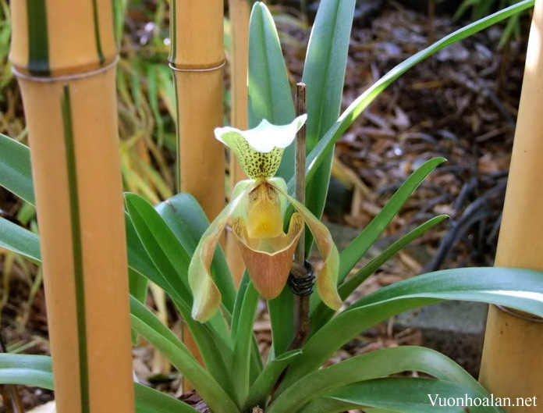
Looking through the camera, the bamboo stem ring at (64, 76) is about 49 cm away.
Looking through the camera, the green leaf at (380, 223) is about 70 cm away.
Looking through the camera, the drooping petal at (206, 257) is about 61 cm away.
